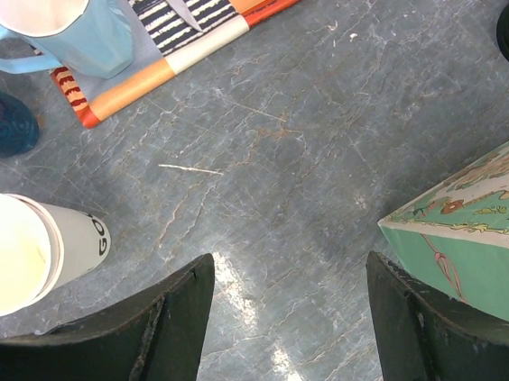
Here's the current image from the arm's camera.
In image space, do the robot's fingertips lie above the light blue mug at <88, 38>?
No.
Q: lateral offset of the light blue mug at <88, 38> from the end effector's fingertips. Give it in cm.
From here, 16.6 cm left.
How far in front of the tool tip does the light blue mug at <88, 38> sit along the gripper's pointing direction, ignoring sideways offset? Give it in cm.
Roughly 21.5 cm.
